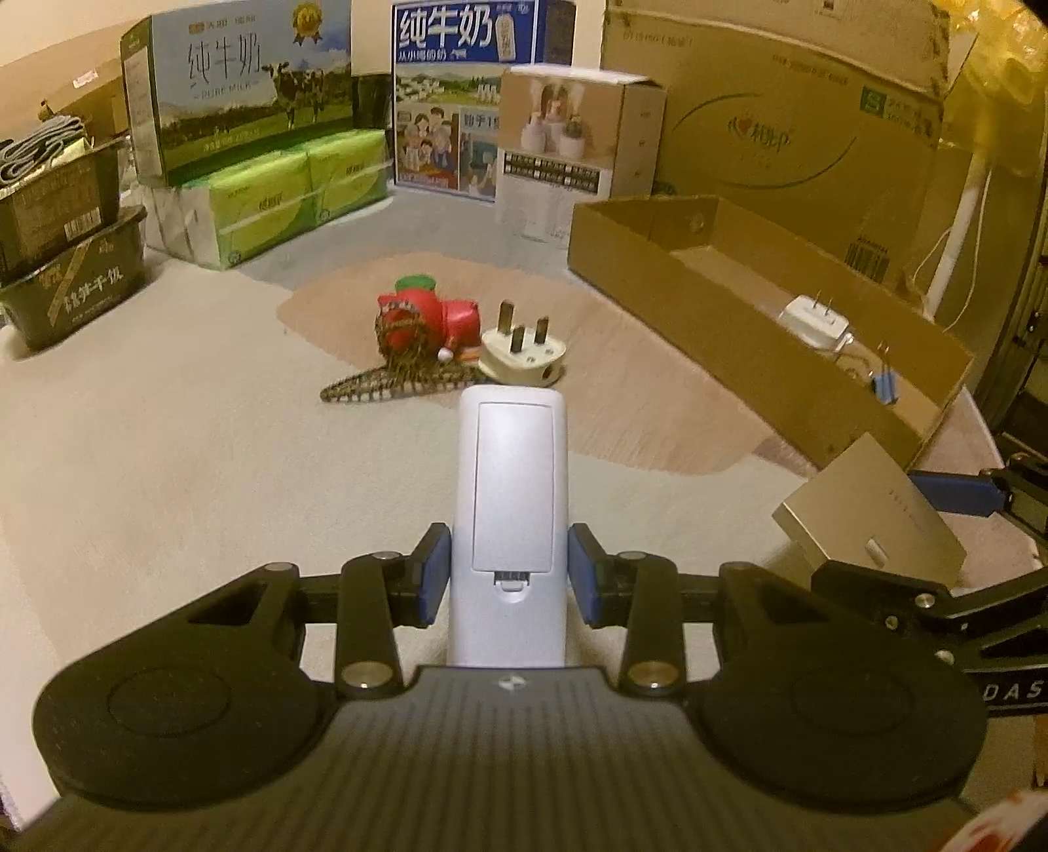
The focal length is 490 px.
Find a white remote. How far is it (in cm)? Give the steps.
Location: (511, 510)
Edges: (453, 525), (566, 528)
Apparent span = sqrt((566 - 453)^2 + (528 - 525)^2) = 113 px
Physical span: about 3.4 cm
Distance = focal length * physical span / apparent span = 490 * 3.4 / 113 = 14.7 cm
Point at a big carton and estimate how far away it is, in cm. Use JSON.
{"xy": [805, 111], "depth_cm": 37.1}
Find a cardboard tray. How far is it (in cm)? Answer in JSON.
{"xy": [737, 255], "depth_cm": 49.4}
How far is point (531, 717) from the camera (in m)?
0.052
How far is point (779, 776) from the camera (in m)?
0.037
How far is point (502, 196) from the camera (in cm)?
49.1
